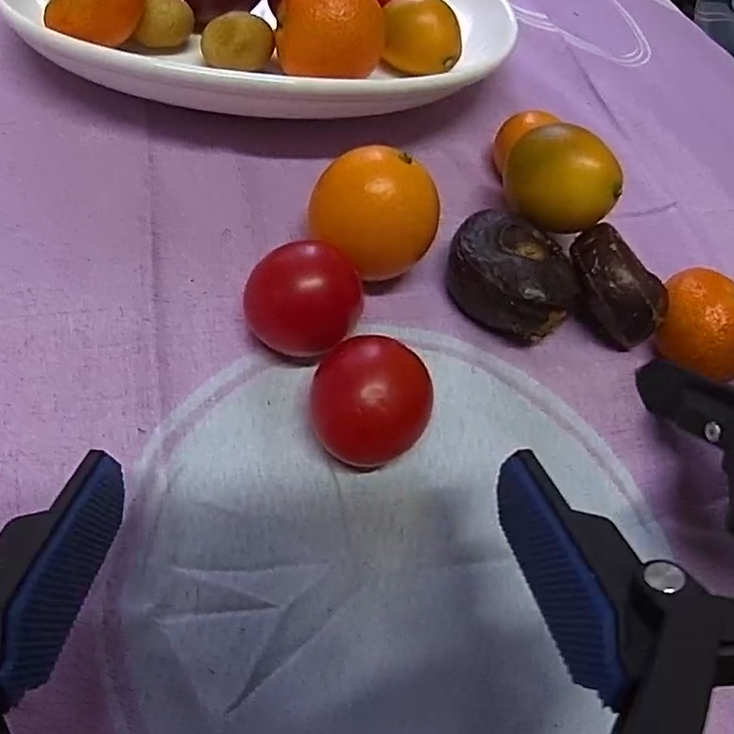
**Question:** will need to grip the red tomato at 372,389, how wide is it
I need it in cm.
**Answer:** 3.0

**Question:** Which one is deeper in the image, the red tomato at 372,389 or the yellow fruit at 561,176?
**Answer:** yellow fruit

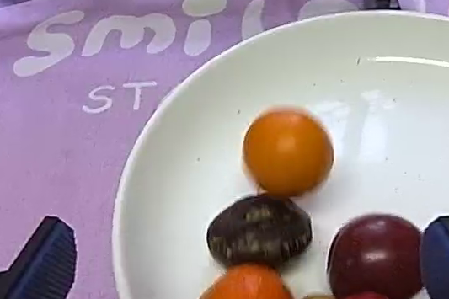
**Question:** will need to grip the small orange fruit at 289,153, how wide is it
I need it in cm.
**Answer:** 3.5

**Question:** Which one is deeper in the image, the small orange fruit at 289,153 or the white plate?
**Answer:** white plate

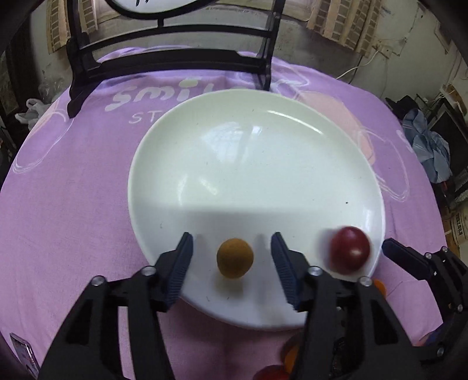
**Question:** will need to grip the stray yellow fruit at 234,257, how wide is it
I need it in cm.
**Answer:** 2.4

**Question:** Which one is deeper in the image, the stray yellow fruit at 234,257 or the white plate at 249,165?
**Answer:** white plate

